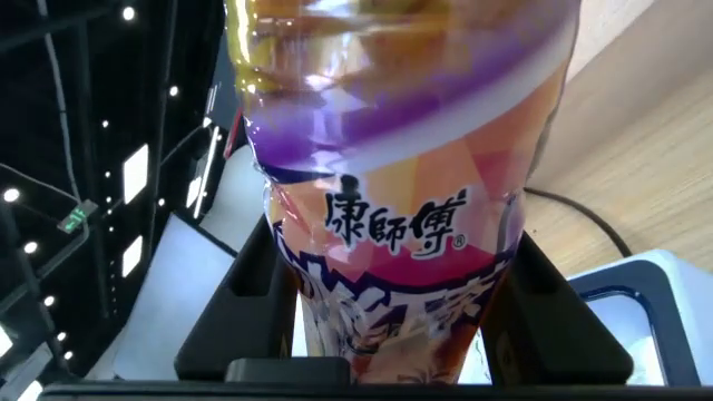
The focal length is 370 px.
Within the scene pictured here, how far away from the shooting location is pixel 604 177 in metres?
0.292

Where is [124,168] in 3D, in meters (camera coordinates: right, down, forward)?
(-2.303, -0.325, 3.609)

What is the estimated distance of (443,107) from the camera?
0.058 metres

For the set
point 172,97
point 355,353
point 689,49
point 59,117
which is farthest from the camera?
point 172,97

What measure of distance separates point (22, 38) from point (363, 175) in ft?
10.592

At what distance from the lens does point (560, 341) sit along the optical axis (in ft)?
0.232

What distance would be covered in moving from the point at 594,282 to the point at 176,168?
15.881ft

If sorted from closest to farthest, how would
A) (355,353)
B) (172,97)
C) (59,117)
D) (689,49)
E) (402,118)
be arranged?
(402,118)
(355,353)
(689,49)
(59,117)
(172,97)

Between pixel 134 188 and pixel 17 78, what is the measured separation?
1.628 metres

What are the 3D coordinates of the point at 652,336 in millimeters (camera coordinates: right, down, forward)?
(114, 52, 139)

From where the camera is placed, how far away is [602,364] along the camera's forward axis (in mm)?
66

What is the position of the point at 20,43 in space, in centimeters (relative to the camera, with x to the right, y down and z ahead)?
(-211.5, -99.7, 228.6)

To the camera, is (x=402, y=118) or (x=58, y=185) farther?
(x=58, y=185)

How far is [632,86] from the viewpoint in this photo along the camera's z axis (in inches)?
12.24

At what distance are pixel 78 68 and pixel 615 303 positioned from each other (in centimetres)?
355.8

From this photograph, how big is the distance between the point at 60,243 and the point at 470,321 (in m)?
4.135

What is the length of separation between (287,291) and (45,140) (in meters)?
3.562

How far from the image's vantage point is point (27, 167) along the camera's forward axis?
8.828 ft

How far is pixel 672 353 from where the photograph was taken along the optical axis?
130 millimetres

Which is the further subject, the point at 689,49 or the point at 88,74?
the point at 88,74

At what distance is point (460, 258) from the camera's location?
7.3 centimetres

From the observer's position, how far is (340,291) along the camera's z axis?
0.255 feet
